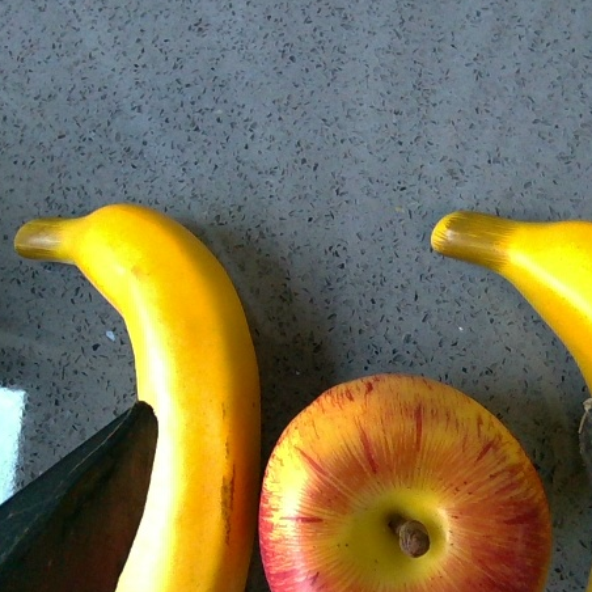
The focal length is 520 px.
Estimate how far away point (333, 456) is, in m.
0.12
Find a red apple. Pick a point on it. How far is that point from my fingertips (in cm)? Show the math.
Where the fingertips would meet: pixel (361, 419), depth ≈ 10.2 cm
Red apple: pixel (405, 499), depth ≈ 11.7 cm
Ahead = object depth - fingertip depth = 11.7 - 10.2 = 1.5 cm
Right of the fingertips ≈ 1.1 cm
Down from the fingertips ≈ 2.1 cm
Straight-line distance = √(ahead² + right² + down²) = √(1.5² + 1.1² + 2.1²) = 2.8 cm
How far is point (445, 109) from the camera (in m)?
0.22
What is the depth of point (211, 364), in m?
0.16
